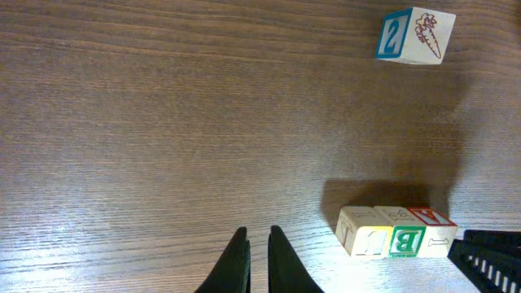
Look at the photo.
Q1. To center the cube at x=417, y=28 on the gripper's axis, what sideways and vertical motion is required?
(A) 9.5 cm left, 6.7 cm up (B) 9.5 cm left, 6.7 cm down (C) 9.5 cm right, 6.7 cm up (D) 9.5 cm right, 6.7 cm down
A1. C

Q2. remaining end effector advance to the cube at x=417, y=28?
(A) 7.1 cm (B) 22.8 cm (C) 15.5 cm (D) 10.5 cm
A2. D

